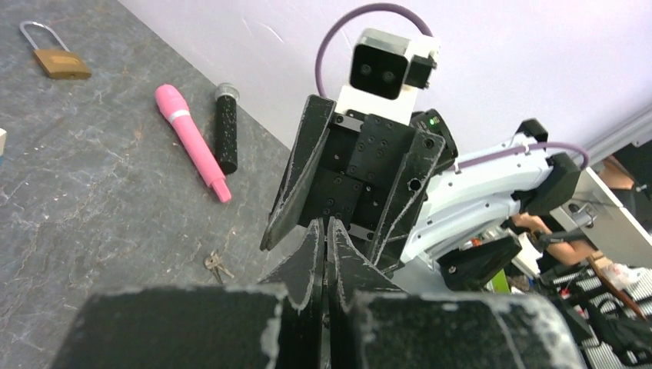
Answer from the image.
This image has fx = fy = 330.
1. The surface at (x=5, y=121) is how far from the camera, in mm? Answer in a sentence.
The surface at (x=5, y=121) is at a depth of 409mm.
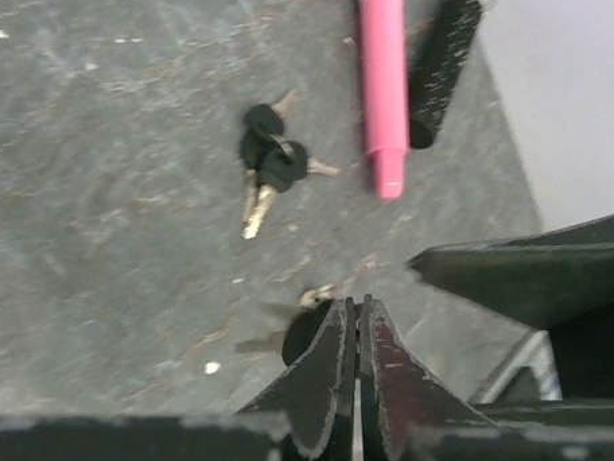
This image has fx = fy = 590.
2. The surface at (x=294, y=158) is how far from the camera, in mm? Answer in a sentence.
The surface at (x=294, y=158) is at a depth of 395mm.
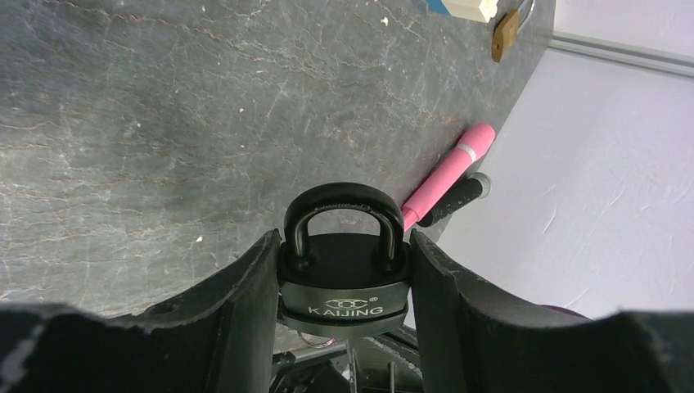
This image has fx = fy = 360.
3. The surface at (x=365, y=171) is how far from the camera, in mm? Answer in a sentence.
The surface at (x=365, y=171) is at a depth of 389mm.
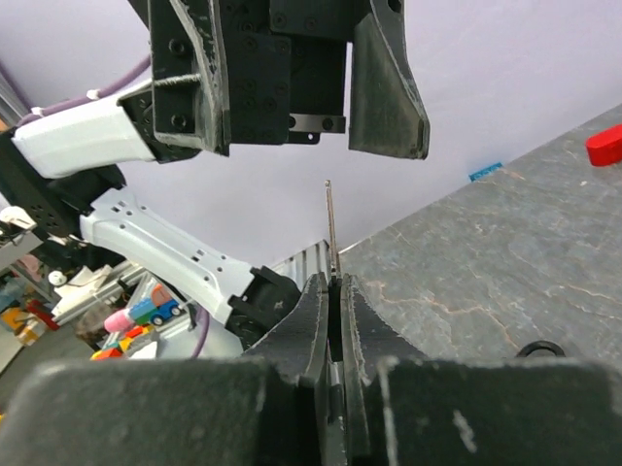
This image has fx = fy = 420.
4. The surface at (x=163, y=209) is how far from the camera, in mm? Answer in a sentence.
The surface at (x=163, y=209) is at a depth of 789mm.
